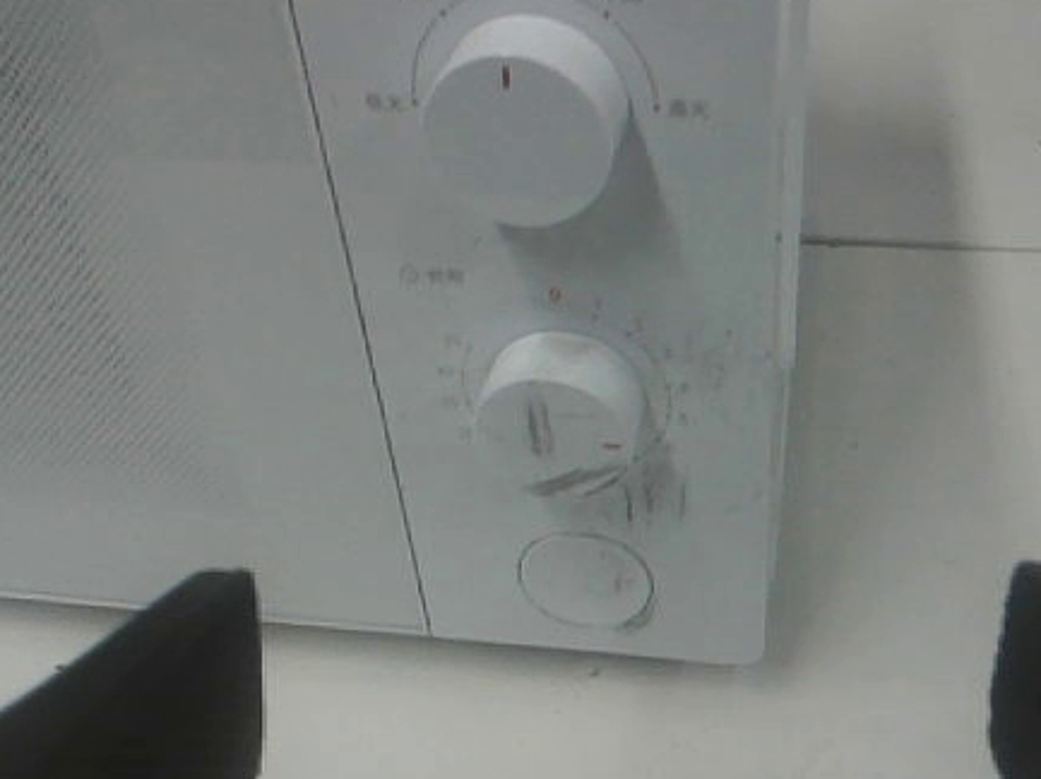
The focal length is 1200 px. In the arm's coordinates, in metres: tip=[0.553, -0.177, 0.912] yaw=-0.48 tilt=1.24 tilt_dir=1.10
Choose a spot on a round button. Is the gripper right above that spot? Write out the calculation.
Round button: at (587, 580)
Going straight down, the gripper lands: below the picture
Offset right in the picture ≈ -0.009 m
Offset up in the picture ≈ 0.127 m
Picture right, in the arm's axes = (cos(yaw), sin(yaw)) = (cos(-0.48), sin(-0.48)) = (0.887, -0.462)
Picture up, in the arm's axes = (-sin(yaw), cos(yaw)) = (0.462, 0.887)
Move = offset right × picture right + offset up × picture up = -0.009 × (0.887, -0.462) + 0.127 × (0.462, 0.887) = (0.051, 0.117) m
Target = tip + move = (0.553, -0.177) + (0.051, 0.117) = (0.604, -0.060) m
Distance to move = √(0.051² + 0.117²) = 0.128 m
Lined up (within 0.02 m)? 0.128 ≥ 0.02, so no
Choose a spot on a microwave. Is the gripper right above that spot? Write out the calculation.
Microwave: at (330, 164)
Going straight down, the gripper lands: below the picture
Offset right in the picture ≈ -0.060 m
Offset up in the picture ≈ 0.143 m
Picture right, in the arm's axes = (cos(yaw), sin(yaw)) = (cos(-0.48), sin(-0.48)) = (0.887, -0.462)
Picture up, in the arm's axes = (-sin(yaw), cos(yaw)) = (0.462, 0.887)
Move = offset right × picture right + offset up × picture up = -0.060 × (0.887, -0.462) + 0.143 × (0.462, 0.887) = (0.013, 0.155) m
Target = tip + move = (0.553, -0.177) + (0.013, 0.155) = (0.566, -0.022) m
Distance to move = √(0.013² + 0.155²) = 0.156 m
Lined up (within 0.02 m)? 0.156 ≥ 0.02, so no
